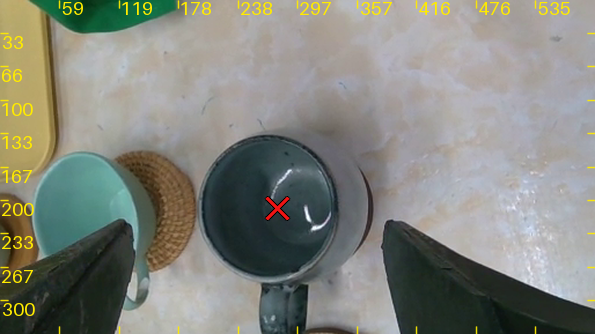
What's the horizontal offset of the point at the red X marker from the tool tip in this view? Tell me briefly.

Approximately 0.3 inches to the right.

